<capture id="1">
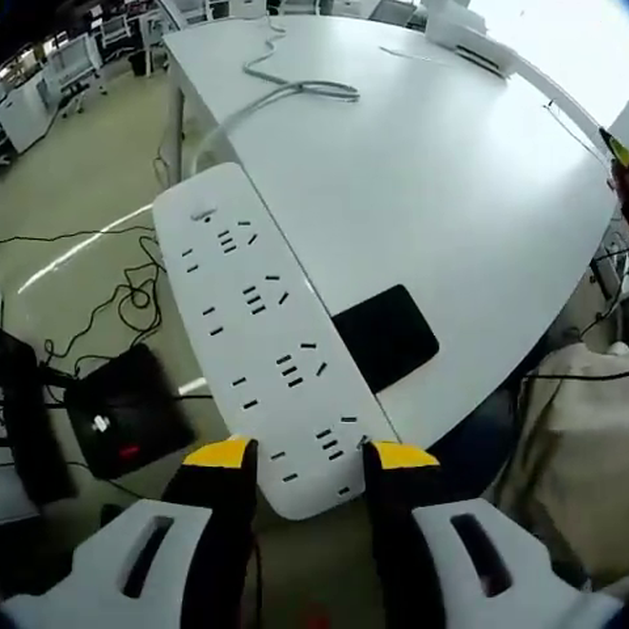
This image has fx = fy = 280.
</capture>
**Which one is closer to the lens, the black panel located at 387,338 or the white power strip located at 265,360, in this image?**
The white power strip.

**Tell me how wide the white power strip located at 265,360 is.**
~7.2 cm.

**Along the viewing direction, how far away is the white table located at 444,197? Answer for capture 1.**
~20.4 cm.

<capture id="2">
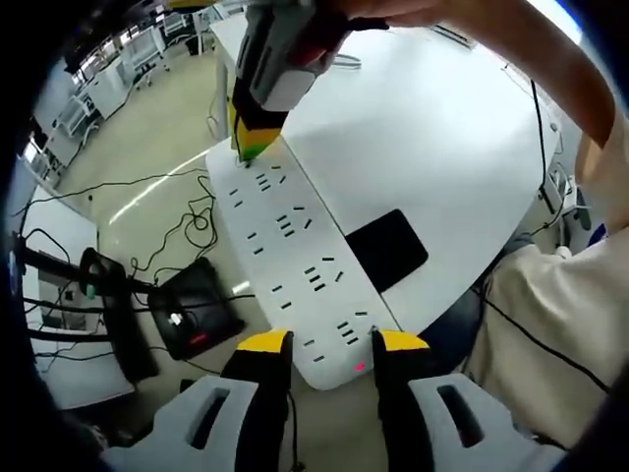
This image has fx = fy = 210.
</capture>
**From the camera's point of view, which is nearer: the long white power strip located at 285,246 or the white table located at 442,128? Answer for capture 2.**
The long white power strip.

